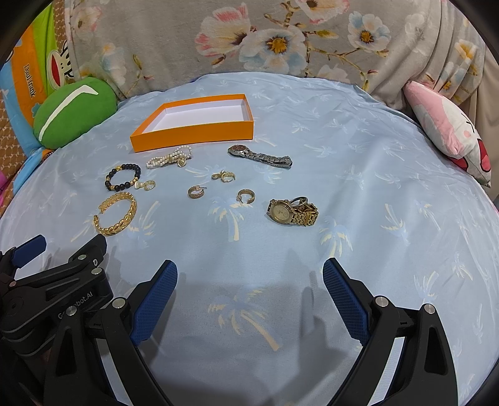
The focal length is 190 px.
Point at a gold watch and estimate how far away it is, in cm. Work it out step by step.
Location: (283, 212)
Opposite edges: (267, 209), (318, 212)
Size in pixels = √((318 - 267)² + (212 - 209)²) = 51 px
True size ≈ 4.7 cm
Distance = focal length × true size / size in pixels = 190 × 4.7 / 51 = 17.5 cm
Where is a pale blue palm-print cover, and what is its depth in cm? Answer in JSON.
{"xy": [250, 327], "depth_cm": 11.1}
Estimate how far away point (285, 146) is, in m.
0.28
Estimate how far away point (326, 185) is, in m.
0.21
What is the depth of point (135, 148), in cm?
27.5
